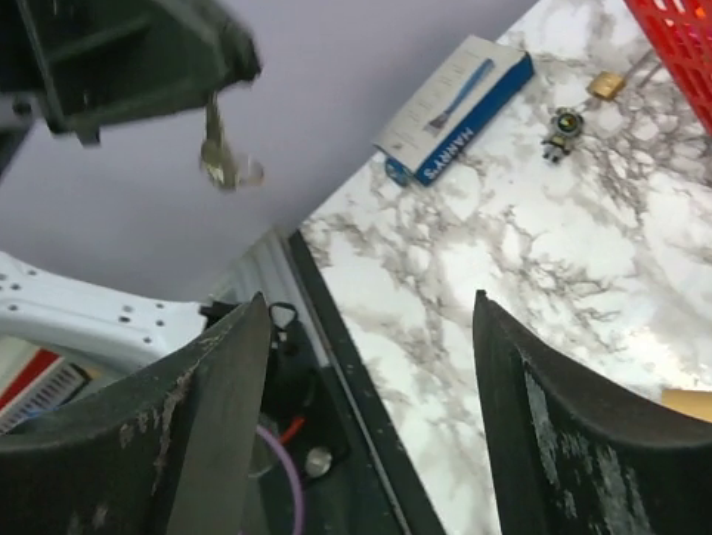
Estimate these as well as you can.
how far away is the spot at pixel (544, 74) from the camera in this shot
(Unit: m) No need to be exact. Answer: 0.65
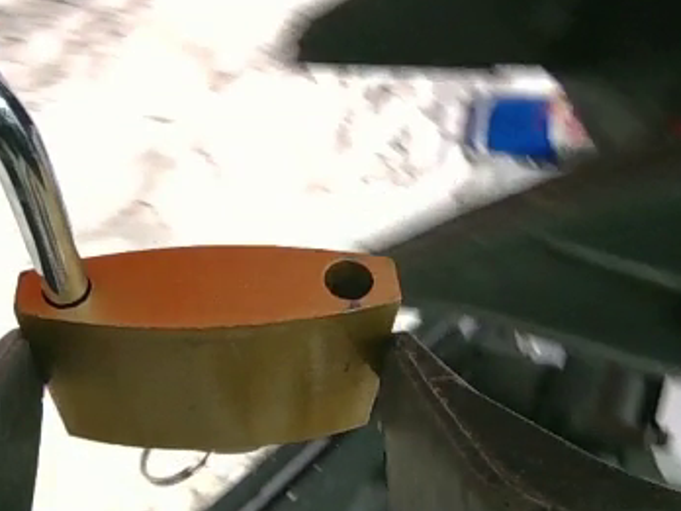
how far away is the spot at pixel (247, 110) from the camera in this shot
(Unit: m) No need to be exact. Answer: 0.38
